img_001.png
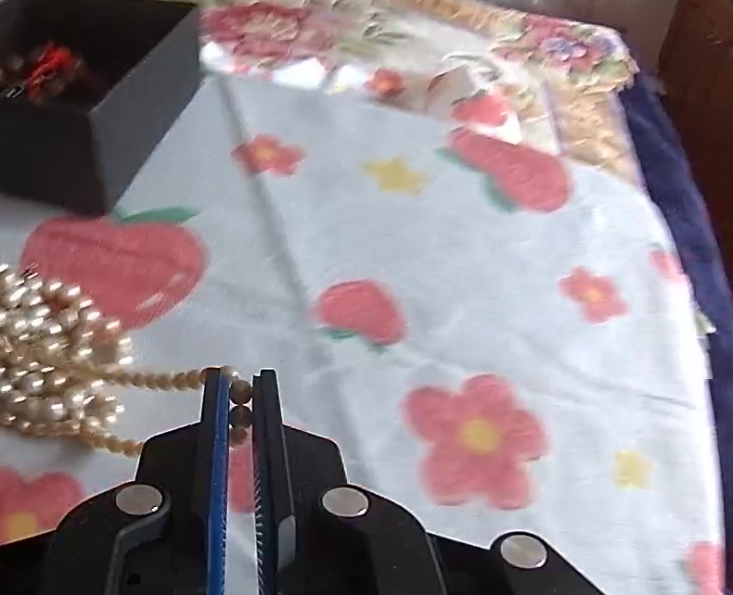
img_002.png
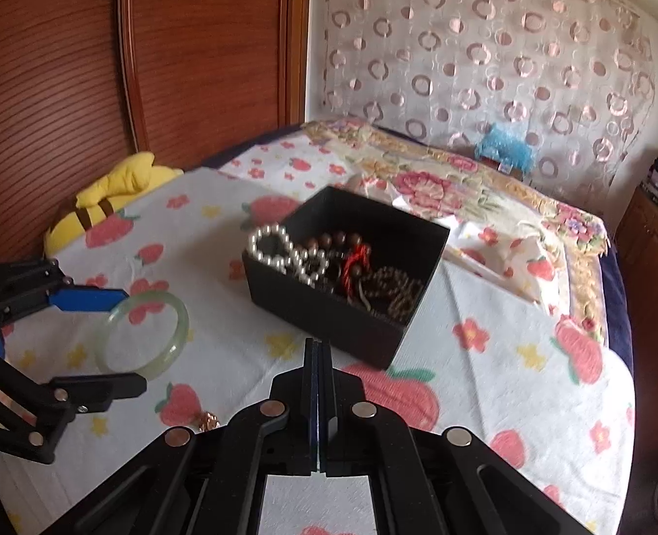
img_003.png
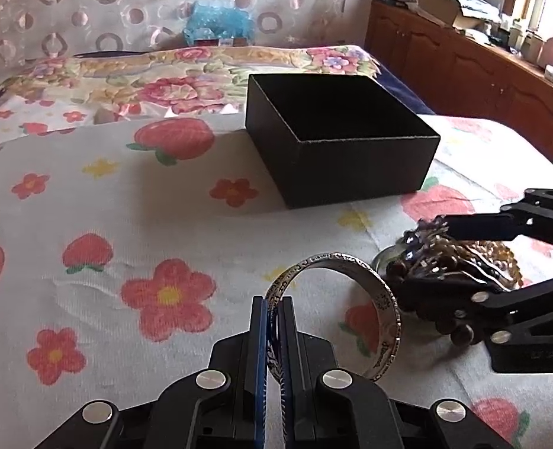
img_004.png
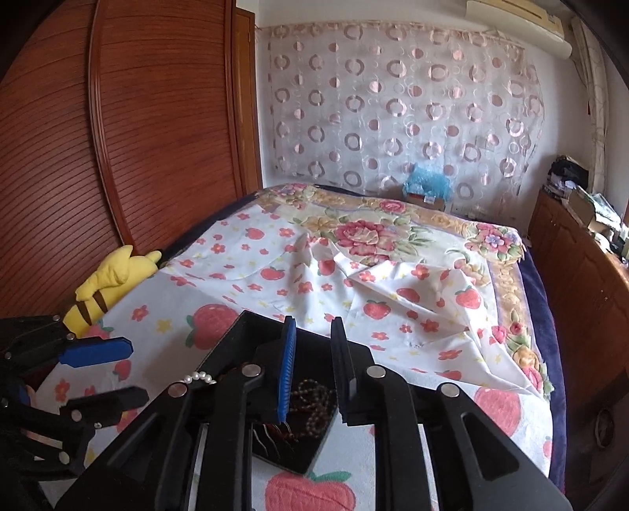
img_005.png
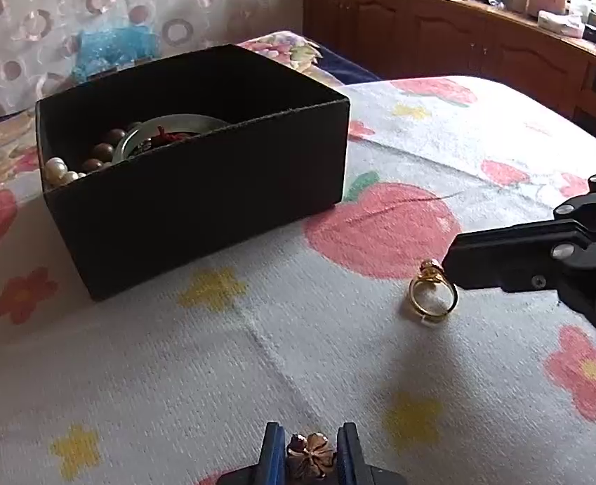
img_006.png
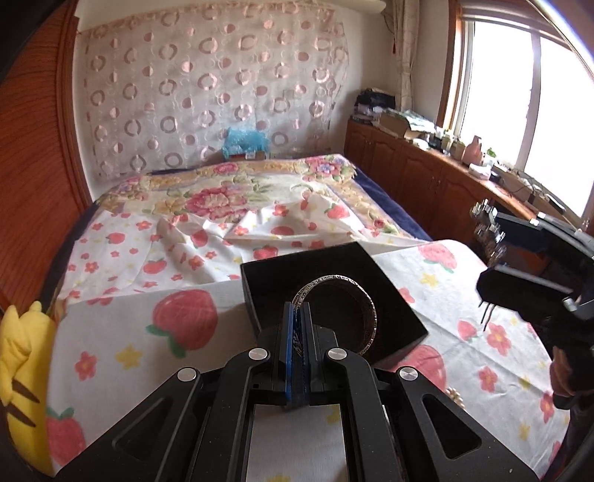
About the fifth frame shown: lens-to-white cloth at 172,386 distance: 14 cm
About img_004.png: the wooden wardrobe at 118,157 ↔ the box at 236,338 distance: 81 cm
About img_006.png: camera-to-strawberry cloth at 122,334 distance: 18 cm
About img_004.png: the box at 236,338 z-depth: 24 cm
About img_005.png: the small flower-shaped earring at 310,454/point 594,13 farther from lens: point 594,13
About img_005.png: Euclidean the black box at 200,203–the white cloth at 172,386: 7 cm
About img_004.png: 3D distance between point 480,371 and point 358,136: 183 cm
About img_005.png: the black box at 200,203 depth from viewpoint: 17 cm
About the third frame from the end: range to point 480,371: 30 cm
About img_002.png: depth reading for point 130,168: 52 cm
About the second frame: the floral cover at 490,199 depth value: 99 cm
